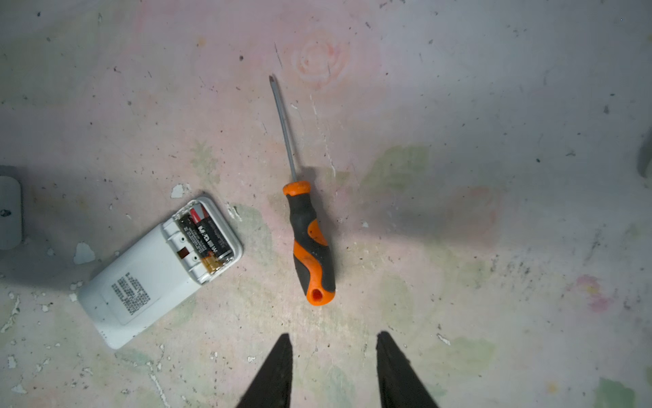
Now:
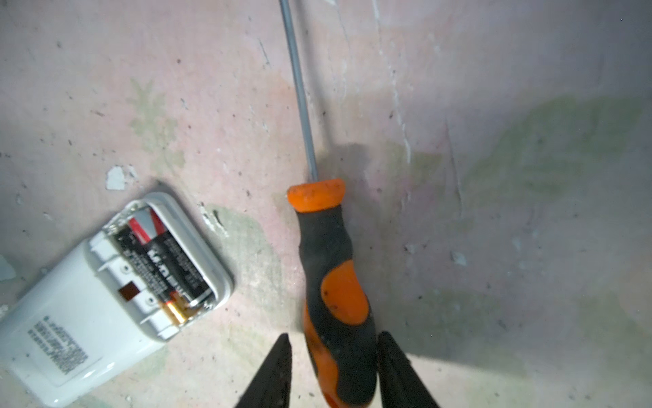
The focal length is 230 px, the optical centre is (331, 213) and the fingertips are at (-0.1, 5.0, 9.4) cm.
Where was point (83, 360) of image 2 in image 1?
[147, 302]
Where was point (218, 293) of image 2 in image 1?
[235, 252]
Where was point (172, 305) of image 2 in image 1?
[208, 259]
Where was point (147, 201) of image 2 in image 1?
[199, 200]
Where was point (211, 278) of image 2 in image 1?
[231, 243]
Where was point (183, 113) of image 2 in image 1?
[221, 155]
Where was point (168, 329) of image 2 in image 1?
[204, 276]
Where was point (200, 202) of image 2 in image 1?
[227, 202]
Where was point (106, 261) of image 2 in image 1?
[171, 235]
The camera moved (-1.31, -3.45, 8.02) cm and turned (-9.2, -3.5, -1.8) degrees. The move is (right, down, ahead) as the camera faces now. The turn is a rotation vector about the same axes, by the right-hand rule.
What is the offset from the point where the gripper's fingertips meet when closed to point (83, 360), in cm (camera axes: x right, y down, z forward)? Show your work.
Same point in image 1: (147, 302)
Lens distortion: small
Corrected for the turn = (147, 302) rotated by (9.2, 3.5, 1.8) degrees = (174, 254)
Parallax in y = 254 − 360 = -106 px
Pixels from centre = 254 − 213 = 41 px
Depth = (focal length × move down − pixels from centre × move ahead) / parallax = (230 × (-3.45) − 41 × 8.02) / (-106) = (-793.5 − 328.82) / (-106) = -1122.32 / (-106) = 10.6 cm
Right of the camera ≈ -11.5 cm
Down from the camera ≈ 6.3 cm
Offset = (right, down, depth) − fingertips = (-11.5, 6.3, 10.6) − (-0.1, 5.0, 9.4) = (-11.4, 1.3, 1.2) cm
Between the fingers? no
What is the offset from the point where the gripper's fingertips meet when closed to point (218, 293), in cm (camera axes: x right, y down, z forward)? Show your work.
Same point in image 1: (235, 252)
Lens distortion: small
Corrected for the turn = (235, 252) rotated by (9.2, 3.5, 1.8) degrees = (252, 212)
Parallax in y = 212 − 293 = -81 px
Pixels from centre = 212 − 213 = -1 px
Depth = (focal length × move down − pixels from centre × move ahead) / parallax = (230 × (-3.45) − (-1) × 8.02) / (-81) = (-793.5 − (-8.02)) / (-81) = -785.48 / (-81) = 9.7 cm
Right of the camera ≈ -4.8 cm
Down from the camera ≈ 3.1 cm
Offset = (right, down, depth) − fingertips = (-4.8, 3.1, 9.7) − (-0.1, 5.0, 9.4) = (-4.7, -1.9, 0.3) cm
Between the fingers? maybe
